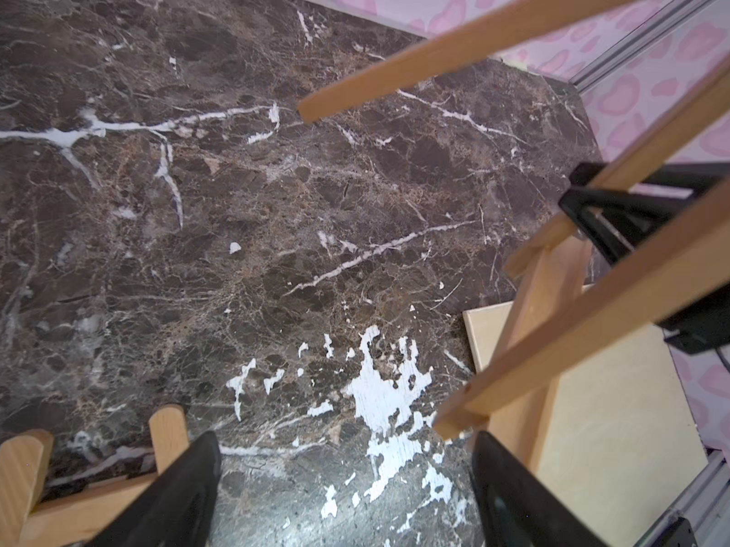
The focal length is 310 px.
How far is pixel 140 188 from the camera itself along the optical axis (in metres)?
0.234

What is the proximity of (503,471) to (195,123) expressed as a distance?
0.317 m

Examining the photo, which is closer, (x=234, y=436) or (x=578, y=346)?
(x=578, y=346)

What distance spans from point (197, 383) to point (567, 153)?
0.680 m

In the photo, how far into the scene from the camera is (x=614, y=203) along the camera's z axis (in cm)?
18.8

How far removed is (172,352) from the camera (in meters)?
0.219

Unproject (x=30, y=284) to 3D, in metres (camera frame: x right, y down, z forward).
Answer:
(-0.222, 0.007, 0.188)

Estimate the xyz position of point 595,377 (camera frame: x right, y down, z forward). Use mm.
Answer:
(323, 137, 457)

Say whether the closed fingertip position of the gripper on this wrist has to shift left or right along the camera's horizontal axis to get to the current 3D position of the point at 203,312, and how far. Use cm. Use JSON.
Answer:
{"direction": "left", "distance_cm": 12.3}

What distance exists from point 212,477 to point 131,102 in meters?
0.292

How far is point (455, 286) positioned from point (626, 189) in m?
0.202

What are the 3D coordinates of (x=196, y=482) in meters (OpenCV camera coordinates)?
(-0.043, 0.049, 0.075)

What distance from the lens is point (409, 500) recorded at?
0.285 metres

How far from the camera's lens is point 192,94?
0.272 meters

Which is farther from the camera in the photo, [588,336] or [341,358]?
[341,358]

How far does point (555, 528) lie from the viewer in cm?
6.4

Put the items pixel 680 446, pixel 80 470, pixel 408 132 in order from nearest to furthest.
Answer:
1. pixel 80 470
2. pixel 408 132
3. pixel 680 446

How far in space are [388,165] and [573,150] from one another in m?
0.447

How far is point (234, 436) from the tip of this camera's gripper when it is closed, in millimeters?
175

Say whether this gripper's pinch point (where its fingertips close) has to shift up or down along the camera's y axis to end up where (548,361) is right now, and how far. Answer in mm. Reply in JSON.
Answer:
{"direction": "up", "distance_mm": 19}

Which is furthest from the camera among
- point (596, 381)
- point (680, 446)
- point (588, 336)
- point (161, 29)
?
point (680, 446)

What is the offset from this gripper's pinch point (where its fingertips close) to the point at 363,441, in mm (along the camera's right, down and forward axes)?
(4, 92, 181)

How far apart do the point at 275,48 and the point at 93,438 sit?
369mm

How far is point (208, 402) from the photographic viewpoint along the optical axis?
22.4cm

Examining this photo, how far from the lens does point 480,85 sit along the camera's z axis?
0.507 m

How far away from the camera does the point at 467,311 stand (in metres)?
0.354

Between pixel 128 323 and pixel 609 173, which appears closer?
pixel 609 173
